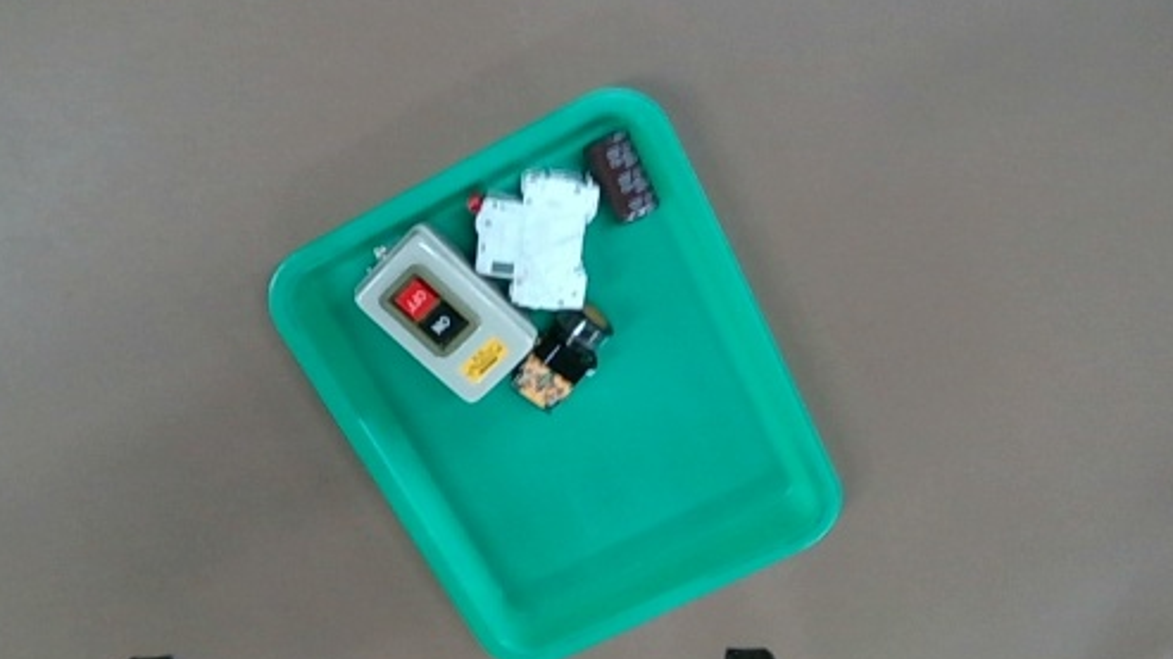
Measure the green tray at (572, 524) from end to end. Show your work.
Actual size: about 26.4 cm
Edges: (377, 480), (750, 294)
Size in the image = sqrt((750 - 377)^2 + (480 - 294)^2) = 417 px
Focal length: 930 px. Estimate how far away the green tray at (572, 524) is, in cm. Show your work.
Distance = focal length * actual size / size in the image = 930 * 26.4 / 417 = 58.9 cm
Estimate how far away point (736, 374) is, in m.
0.603
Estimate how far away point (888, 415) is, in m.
0.617
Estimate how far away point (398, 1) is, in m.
0.528
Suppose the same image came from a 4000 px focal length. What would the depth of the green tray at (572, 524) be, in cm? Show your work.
Distance = focal length * actual size / size in the image = 4000 * 26.4 / 417 = 253.2 cm
